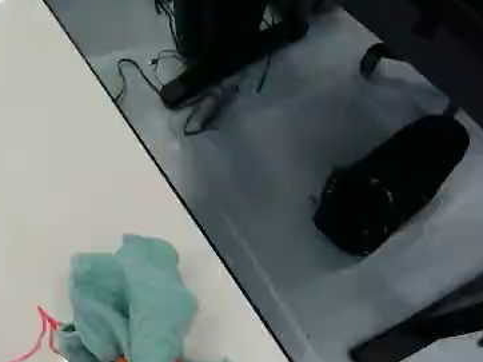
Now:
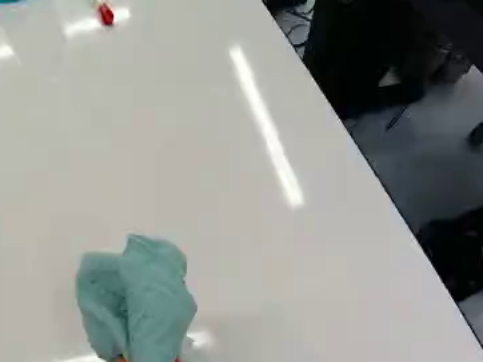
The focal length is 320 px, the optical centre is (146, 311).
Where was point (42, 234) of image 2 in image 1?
out of view
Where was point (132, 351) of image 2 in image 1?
moved
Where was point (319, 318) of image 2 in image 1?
out of view
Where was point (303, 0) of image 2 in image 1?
out of view
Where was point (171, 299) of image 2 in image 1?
moved
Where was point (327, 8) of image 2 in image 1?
out of view
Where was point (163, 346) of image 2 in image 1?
moved
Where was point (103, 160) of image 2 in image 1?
out of view
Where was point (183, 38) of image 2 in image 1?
out of view
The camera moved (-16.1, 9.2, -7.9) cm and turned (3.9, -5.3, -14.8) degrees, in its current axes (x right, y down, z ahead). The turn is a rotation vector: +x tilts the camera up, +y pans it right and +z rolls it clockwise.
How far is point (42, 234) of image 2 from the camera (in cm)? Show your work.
In image 1: out of view, so can't triangulate
Depth by eye ≈ 34.7 cm
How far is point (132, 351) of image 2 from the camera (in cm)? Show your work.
In image 1: it moved, so can't triangulate
Depth by eye ≈ 14.9 cm
